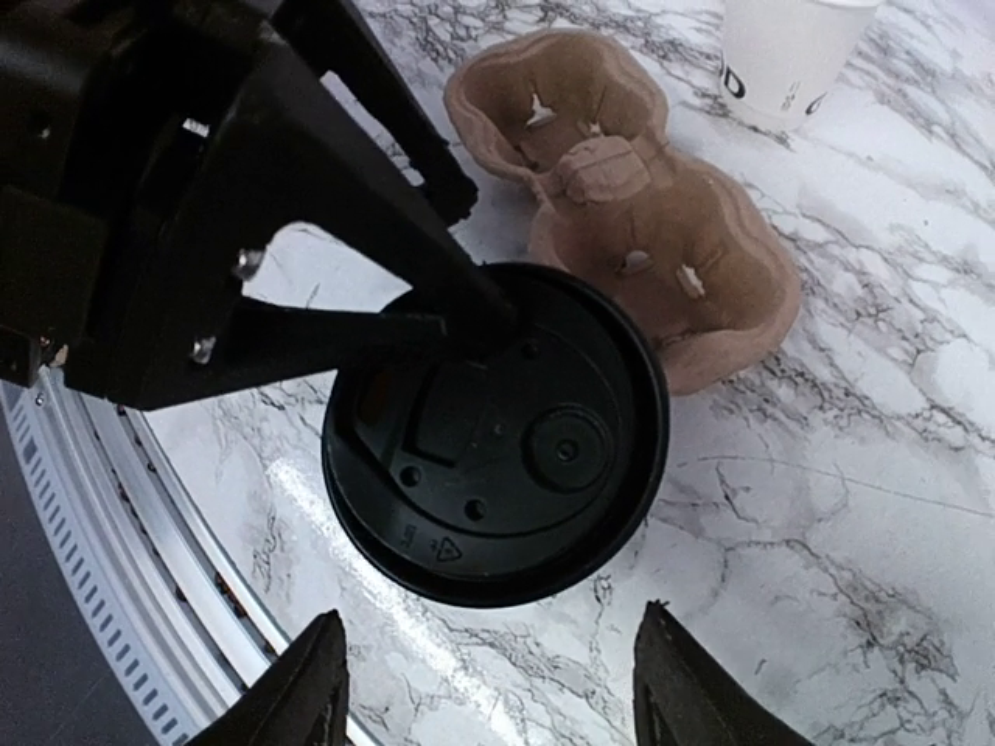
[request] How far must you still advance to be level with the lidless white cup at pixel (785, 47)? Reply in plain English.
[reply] Along the gripper's pointing direction, the lidless white cup at pixel (785, 47) lies ahead of the fingertips by 18.9 cm.
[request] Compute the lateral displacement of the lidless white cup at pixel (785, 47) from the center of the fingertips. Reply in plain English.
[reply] To be in line with the lidless white cup at pixel (785, 47), the fingertips should slide 14.8 cm to the right.
